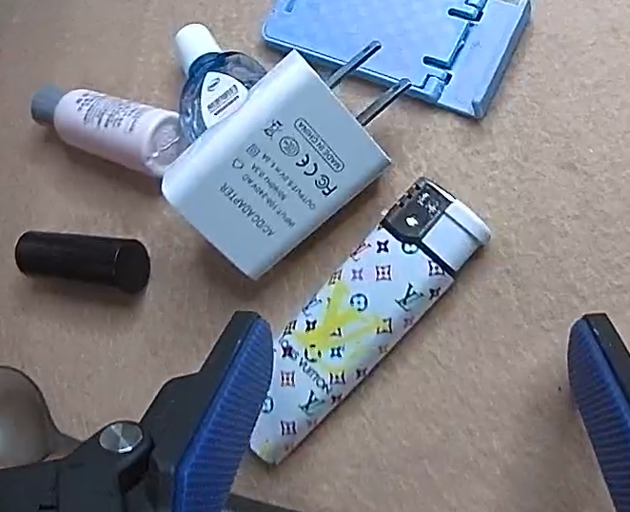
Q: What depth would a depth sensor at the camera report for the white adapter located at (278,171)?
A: ~0.137 meters
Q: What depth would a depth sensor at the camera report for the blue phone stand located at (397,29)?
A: ~0.157 meters
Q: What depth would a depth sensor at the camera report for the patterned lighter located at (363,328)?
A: ~0.139 meters
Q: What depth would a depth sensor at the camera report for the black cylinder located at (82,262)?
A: ~0.174 meters
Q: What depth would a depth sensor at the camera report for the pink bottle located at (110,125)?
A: ~0.172 meters
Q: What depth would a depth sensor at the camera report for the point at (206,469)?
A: ~0.086 meters
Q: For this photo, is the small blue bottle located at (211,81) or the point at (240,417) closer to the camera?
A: The point at (240,417)
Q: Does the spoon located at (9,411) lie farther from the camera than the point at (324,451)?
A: Yes
